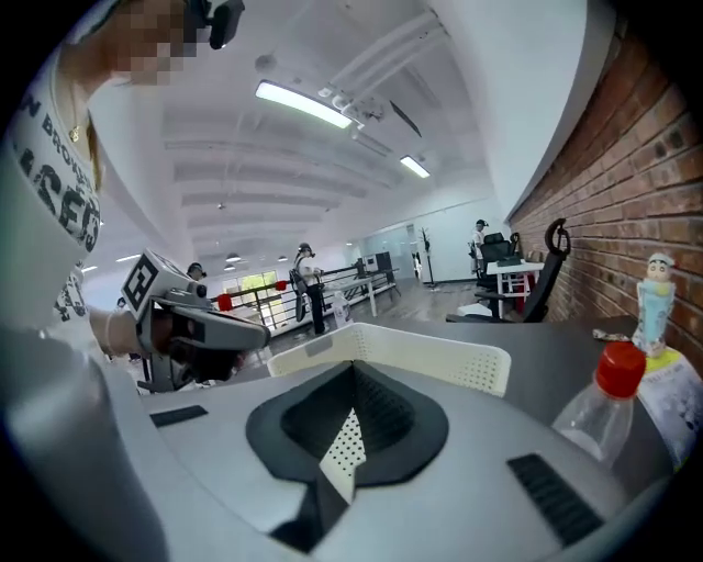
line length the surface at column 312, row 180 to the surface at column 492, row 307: 492 centimeters
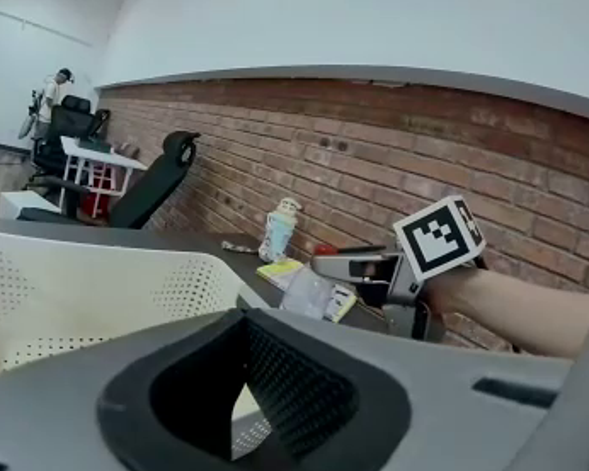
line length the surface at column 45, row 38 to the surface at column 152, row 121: 339 centimeters
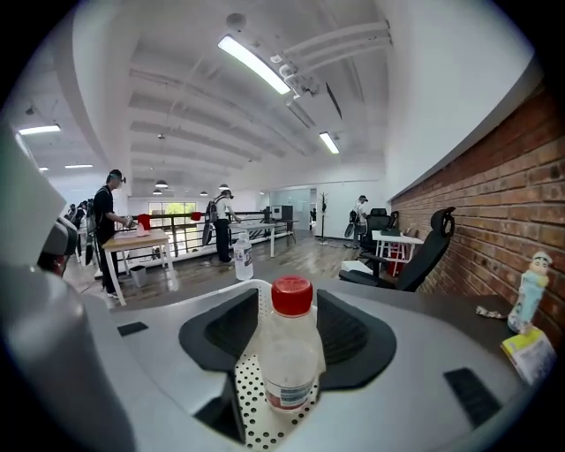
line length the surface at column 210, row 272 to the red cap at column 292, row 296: 251 centimeters
